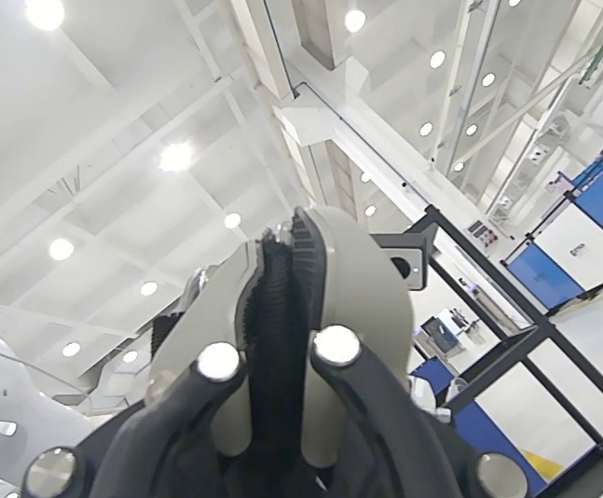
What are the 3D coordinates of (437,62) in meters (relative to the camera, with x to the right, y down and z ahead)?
(1.778, -2.500, 5.949)

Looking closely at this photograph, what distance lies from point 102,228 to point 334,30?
11.373 ft

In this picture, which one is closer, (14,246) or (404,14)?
(14,246)

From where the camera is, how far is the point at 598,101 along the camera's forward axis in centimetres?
565.5

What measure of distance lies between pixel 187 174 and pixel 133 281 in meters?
1.818

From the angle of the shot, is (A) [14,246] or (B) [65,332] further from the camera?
(B) [65,332]

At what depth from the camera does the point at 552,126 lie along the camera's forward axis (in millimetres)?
6013

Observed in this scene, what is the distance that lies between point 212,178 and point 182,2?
2327 millimetres

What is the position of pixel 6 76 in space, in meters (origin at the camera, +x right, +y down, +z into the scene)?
(-2.477, -1.438, 3.547)

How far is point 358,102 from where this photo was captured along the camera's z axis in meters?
4.876

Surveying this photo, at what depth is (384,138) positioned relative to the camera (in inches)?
188.62

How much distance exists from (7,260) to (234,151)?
289.4 cm

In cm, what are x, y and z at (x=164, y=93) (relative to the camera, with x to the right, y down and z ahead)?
(-143.8, -157.4, 445.4)

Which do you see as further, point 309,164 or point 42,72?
point 309,164

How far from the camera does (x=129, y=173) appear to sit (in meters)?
4.978

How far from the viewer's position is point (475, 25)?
209.28 inches

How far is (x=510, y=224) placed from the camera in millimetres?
5897

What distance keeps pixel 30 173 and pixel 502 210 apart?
5636mm

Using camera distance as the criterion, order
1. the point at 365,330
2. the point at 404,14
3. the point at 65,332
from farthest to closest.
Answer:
the point at 65,332
the point at 404,14
the point at 365,330

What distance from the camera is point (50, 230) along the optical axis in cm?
484.7

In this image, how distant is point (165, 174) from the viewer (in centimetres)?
532.1

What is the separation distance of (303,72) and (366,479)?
209.15 inches

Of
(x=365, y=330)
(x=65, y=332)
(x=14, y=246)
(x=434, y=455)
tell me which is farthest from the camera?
(x=65, y=332)
